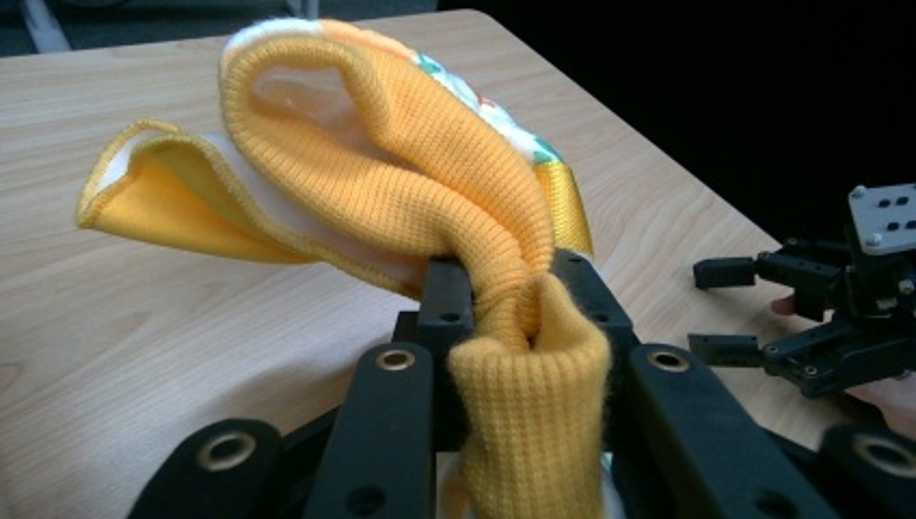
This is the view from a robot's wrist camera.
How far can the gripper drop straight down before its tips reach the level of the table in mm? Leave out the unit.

147

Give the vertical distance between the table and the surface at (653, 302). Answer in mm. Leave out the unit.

0

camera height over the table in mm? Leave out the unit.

234

